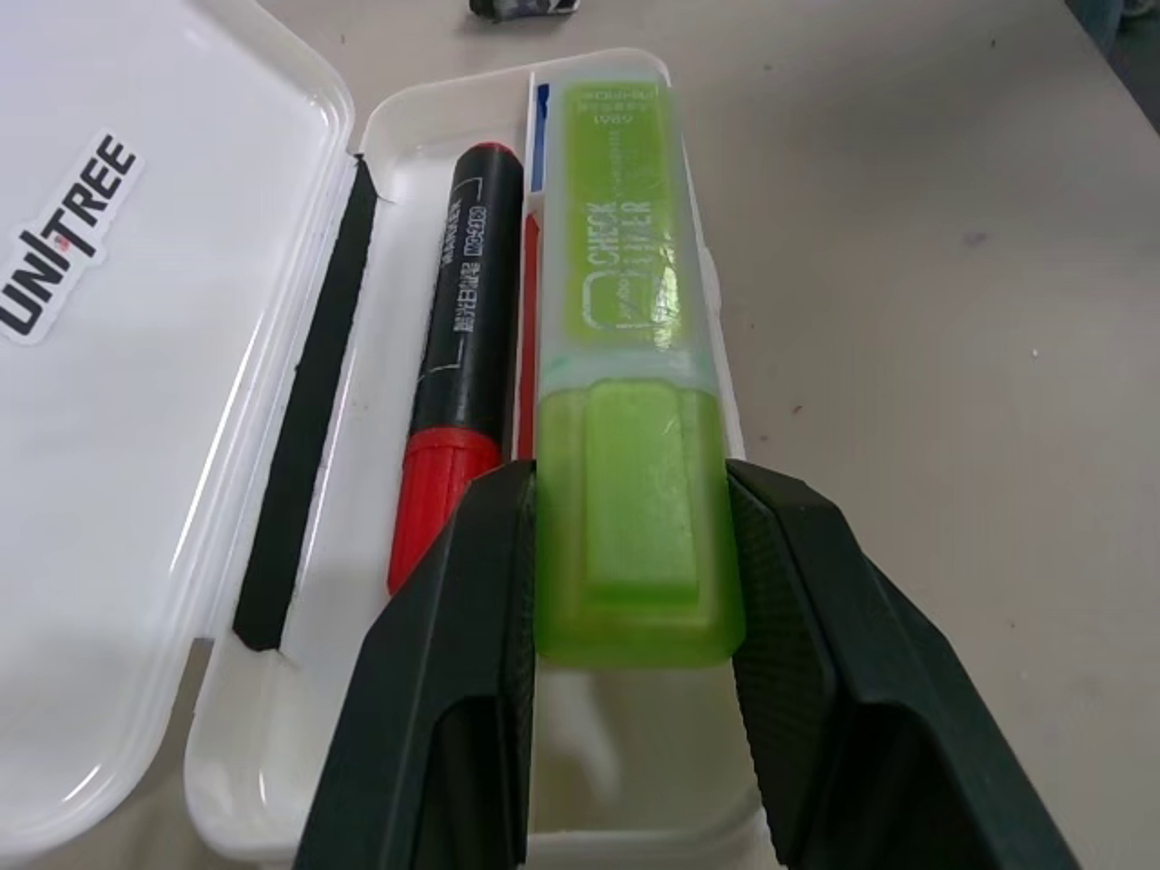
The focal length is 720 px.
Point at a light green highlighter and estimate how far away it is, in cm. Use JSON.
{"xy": [638, 589], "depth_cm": 8.3}
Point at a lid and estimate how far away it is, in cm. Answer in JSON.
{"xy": [178, 167], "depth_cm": 14.6}
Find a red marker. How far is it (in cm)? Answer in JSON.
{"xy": [461, 394], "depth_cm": 12.3}
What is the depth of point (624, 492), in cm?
9.0
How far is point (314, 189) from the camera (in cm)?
17.6
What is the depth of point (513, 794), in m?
0.067
